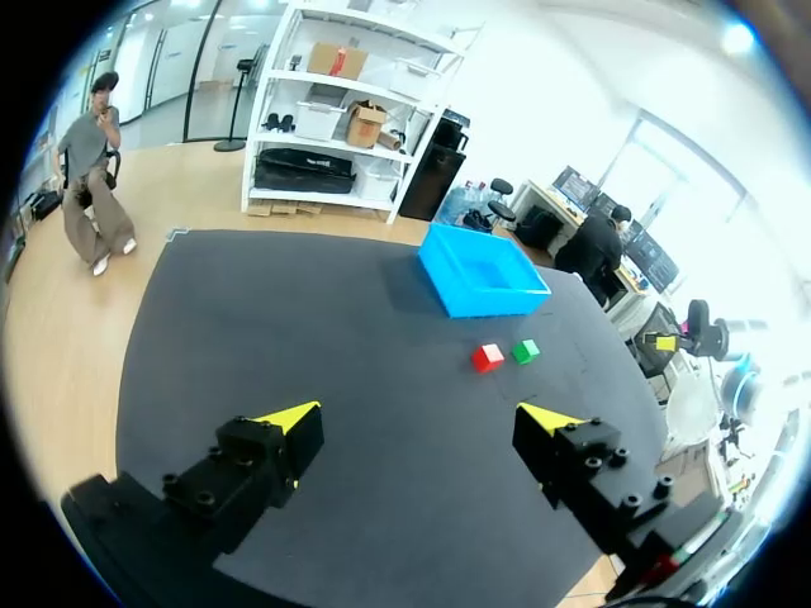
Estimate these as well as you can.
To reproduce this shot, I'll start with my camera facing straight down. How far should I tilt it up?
49°
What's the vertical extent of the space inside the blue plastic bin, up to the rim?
6.6 centimeters
